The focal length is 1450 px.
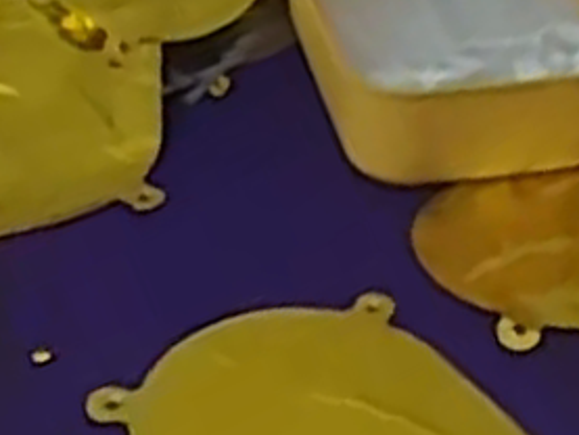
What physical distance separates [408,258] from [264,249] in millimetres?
59

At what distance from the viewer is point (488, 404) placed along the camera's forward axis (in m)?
0.53

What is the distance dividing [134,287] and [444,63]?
0.550 ft

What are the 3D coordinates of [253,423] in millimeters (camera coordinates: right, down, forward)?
(-12, 72, 517)

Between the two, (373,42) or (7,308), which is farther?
(373,42)

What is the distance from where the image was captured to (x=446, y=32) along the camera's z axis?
654mm

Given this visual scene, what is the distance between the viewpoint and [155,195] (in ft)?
2.06

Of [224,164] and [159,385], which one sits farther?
[224,164]

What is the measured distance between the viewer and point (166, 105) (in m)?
0.68

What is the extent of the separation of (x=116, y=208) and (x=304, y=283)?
3.79 inches

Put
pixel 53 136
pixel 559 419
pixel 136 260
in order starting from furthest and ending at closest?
pixel 53 136
pixel 136 260
pixel 559 419

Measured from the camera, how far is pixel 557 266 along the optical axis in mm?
579

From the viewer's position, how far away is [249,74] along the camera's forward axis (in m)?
0.70

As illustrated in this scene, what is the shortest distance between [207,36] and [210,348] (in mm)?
218

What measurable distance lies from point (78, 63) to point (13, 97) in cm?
3.4

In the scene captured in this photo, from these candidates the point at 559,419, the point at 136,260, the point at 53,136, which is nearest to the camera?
the point at 559,419

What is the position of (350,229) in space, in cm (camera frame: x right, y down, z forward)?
(2.5, 0.5, 60.5)

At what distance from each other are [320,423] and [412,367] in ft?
0.15

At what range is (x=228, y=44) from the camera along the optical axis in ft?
2.36

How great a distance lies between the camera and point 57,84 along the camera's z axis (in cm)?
67.9

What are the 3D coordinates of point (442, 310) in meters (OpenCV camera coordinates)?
(0.059, 0.036, 0.565)

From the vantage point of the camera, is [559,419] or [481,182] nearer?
[559,419]

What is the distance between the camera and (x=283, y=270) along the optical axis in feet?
1.92
